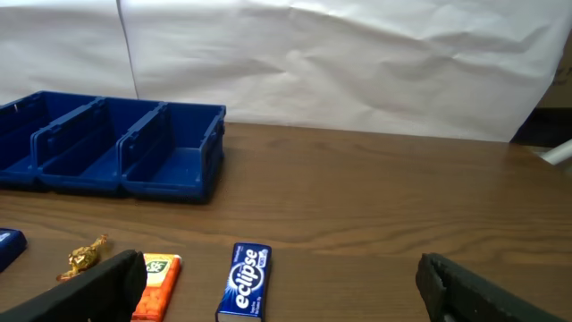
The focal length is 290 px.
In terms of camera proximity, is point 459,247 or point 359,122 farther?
point 359,122

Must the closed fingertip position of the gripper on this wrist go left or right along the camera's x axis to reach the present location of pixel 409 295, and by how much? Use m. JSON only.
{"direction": "right", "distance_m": 0.122}

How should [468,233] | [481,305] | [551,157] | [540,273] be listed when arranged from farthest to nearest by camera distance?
[551,157] > [468,233] > [540,273] > [481,305]

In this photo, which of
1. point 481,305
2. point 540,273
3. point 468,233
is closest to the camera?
point 481,305

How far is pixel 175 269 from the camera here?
274 millimetres

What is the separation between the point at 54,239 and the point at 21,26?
445 mm

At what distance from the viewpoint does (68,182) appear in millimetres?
350

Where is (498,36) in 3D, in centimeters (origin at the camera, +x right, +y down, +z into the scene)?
(38.8, -23.1, 52.6)

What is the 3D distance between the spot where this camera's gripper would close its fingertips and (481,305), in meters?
0.06

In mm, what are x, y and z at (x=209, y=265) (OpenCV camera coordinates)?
(-76, 103, 296)

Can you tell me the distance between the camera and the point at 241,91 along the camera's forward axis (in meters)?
0.57

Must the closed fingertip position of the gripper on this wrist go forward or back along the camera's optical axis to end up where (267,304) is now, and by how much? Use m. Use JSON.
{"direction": "forward", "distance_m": 0.165}

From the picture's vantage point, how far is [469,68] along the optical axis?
1.827 feet

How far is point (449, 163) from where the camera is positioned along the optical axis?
537mm

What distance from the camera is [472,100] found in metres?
0.59

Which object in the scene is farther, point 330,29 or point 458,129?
point 458,129

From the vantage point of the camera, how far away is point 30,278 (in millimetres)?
267

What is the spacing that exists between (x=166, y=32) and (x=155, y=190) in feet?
1.02

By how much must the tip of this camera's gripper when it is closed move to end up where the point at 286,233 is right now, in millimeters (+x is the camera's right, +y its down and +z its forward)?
(2, 52, 246)

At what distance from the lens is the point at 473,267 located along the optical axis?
321mm

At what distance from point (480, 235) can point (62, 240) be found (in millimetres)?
489

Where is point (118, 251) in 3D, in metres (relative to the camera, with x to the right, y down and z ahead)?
(-0.172, 0.091, 0.302)

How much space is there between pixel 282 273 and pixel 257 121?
1.225ft

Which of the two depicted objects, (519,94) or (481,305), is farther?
(519,94)

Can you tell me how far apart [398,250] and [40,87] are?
2.304 feet

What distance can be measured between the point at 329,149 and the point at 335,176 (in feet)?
0.30

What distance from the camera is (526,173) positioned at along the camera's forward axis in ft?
1.73
